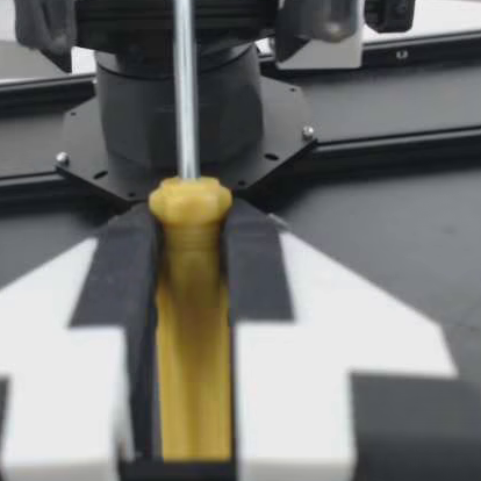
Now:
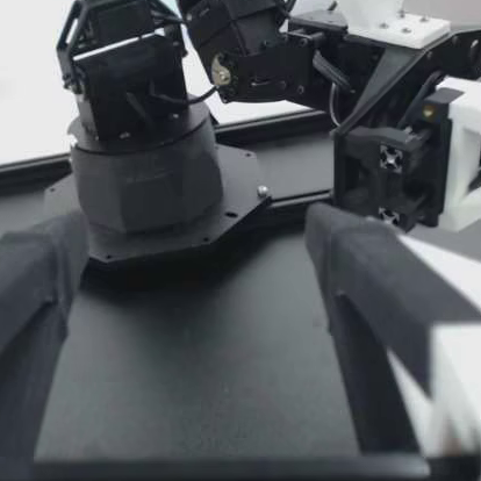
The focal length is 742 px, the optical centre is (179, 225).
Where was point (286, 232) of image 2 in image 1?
[331, 181]
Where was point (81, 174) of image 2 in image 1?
[106, 100]
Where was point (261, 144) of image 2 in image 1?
[309, 79]
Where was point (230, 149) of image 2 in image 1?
[274, 82]
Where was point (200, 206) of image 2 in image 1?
[237, 144]
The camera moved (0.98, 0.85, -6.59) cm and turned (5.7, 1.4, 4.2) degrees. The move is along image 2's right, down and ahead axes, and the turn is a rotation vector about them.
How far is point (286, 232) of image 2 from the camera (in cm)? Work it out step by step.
Same point in image 1: (331, 181)
Lens distortion: small
With the camera's turn undone = (331, 181) rotated by (-5.7, -1.4, -4.2) degrees = (311, 245)
Shift in x = 311 − 286 = 25 px
Pixels from centre = 311 − 179 = 132 px
Depth = (focal length × move right − pixels from centre × move ahead) / shift = (742 × 0.98 − 132 × (-6.59)) / 25 = (727.16 − (-869.88)) / 25 = 1597.04 / 25 = 63.9 cm
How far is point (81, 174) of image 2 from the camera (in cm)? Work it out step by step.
Same point in image 1: (106, 100)
Lens distortion: small
With the camera's turn undone = (106, 100) rotated by (-5.7, -1.4, -4.2) degrees = (82, 181)
Shift in y = 181 − 174 = 7 px, too small to triangulate
Depth ≈ 61.8 cm
